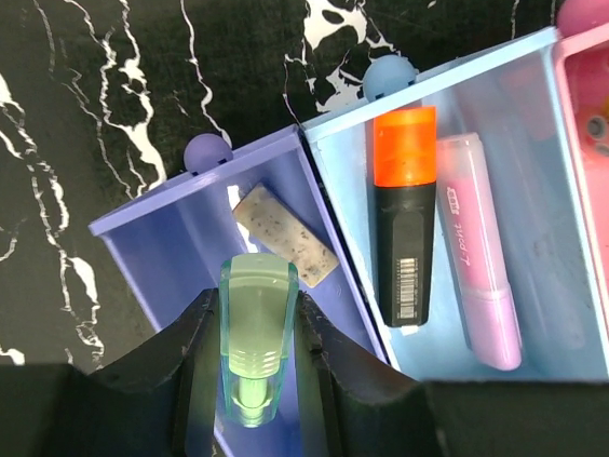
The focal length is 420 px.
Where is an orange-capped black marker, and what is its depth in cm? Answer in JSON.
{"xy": [404, 132], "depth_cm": 17.9}
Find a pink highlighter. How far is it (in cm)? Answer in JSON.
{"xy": [471, 227], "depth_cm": 18.8}
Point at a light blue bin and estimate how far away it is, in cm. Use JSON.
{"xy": [495, 92], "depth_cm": 15.3}
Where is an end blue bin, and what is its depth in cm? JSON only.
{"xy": [171, 238], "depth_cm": 19.0}
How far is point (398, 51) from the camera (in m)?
0.188
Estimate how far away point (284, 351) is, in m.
0.139
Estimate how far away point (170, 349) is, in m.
0.091
